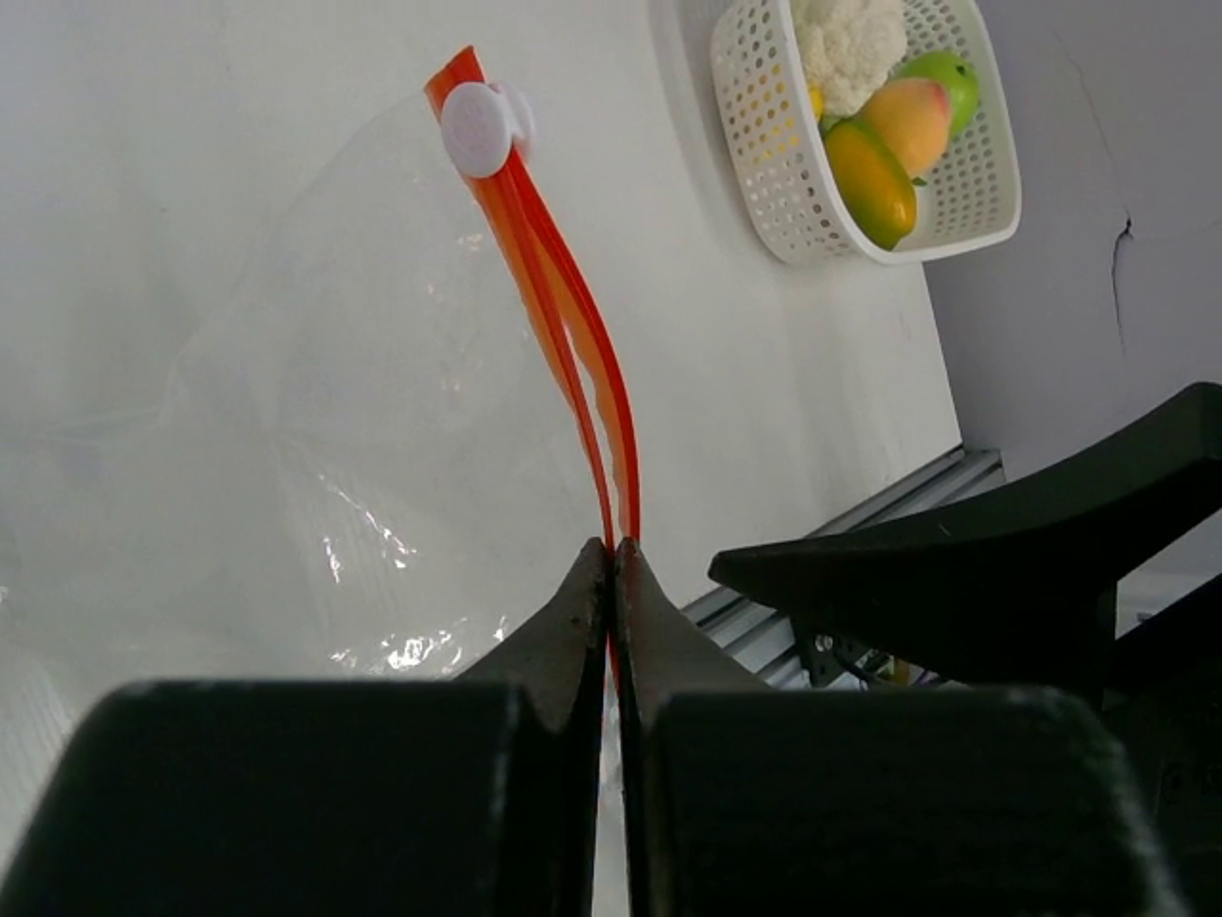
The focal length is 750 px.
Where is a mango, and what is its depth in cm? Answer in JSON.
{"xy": [871, 180], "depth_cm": 56.8}
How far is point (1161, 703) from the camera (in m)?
0.154
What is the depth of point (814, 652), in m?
0.545
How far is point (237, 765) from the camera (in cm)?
3.3
